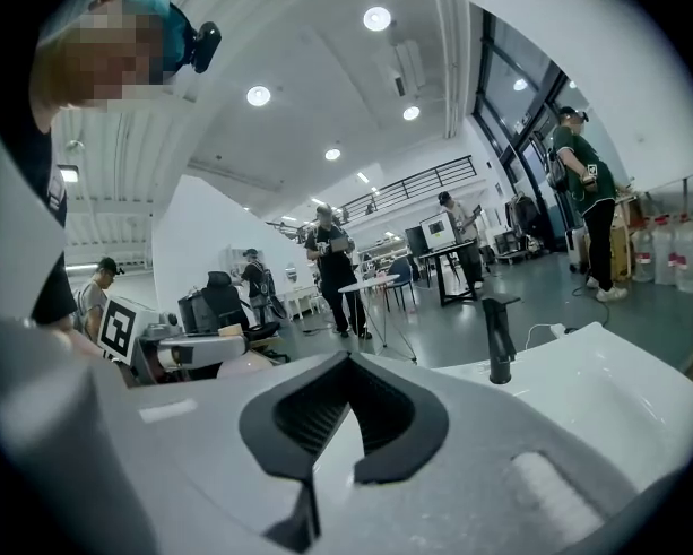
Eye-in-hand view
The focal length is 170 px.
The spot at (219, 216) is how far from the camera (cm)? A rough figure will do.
290 cm.

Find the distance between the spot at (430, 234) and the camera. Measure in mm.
2086 mm.

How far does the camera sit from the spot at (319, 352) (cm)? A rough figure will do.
184 cm.

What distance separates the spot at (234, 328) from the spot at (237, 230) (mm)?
4001 mm.

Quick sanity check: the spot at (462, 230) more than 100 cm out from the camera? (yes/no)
Yes.

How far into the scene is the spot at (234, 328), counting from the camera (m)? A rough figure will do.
0.20 m.

